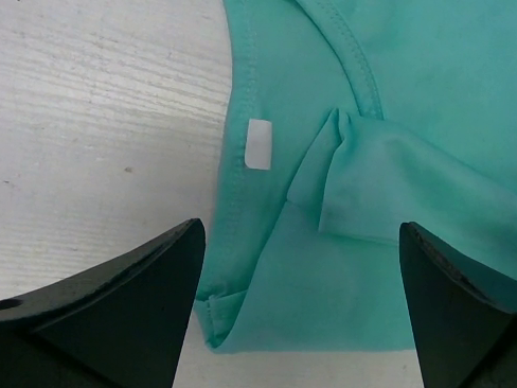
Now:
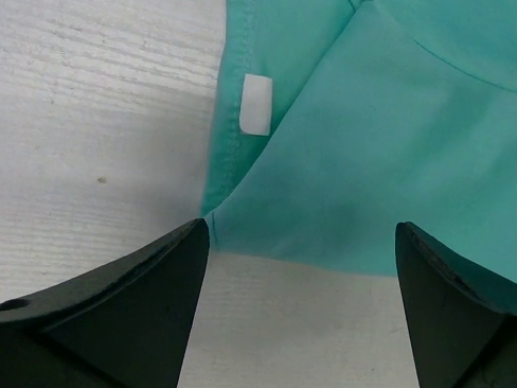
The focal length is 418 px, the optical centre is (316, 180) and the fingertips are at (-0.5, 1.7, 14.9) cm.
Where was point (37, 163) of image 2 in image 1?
[74, 153]
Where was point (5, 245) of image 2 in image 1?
[42, 224]
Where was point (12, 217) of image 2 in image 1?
[50, 199]
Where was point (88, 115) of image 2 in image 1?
[119, 113]
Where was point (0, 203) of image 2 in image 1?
[41, 186]
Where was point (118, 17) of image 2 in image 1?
[148, 32]
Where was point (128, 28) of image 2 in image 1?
[157, 41]
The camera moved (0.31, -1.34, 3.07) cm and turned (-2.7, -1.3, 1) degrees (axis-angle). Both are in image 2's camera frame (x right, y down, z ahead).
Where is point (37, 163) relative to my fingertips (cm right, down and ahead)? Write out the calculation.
Match in image 1: (74, 153)
Lens distortion: small
With the camera's turn undone = (74, 153) rotated by (2.7, 1.3, -1) degrees = (85, 138)
Disparity in x = 85 − 37 = 48 px
Pixels from centre = 85 − 316 = -231 px
Depth = (focal length × move right − pixels from centre × move ahead) ÷ disparity = (418 × 0.31 − (-231) × 3.07) ÷ 48 = (129.58 − (-709.17)) ÷ 48 = 838.75 ÷ 48 = 17.5 cm
Right of the camera = (x − centre x) × depth ÷ focal length = (37 − 316) × 17.5 ÷ 418 = -11.7 cm
Down from the camera = (y − centre y) × depth ÷ focal length = (163 − 180) × 17.5 ÷ 418 = -0.7 cm
Offset = (right, down, depth) − fingertips = (-11.7, -0.7, 17.5) − (-0.5, 1.7, 14.9) = (-11.2, -2.4, 2.6) cm
Between the fingers? no
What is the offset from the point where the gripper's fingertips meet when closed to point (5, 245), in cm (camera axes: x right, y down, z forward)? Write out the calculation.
Match in image 1: (42, 224)
Lens distortion: small
With the camera's turn undone = (42, 224) rotated by (2.7, 1.3, -1) degrees = (57, 208)
Disparity in x = 57 − 5 = 52 px
Pixels from centre = 57 − 316 = -259 px
Depth = (focal length × move right − pixels from centre × move ahead) ÷ disparity = (418 × 0.31 − (-259) × 3.07) ÷ 52 = (129.58 − (-795.13)) ÷ 52 = 924.71 ÷ 52 = 17.8 cm
Right of the camera ≈ -13.4 cm
Down from the camera ≈ 2.8 cm
Offset = (right, down, depth) − fingertips = (-13.4, 2.8, 17.8) − (-0.5, 1.7, 14.9) = (-12.9, 1.1, 2.9) cm
Between the fingers? no
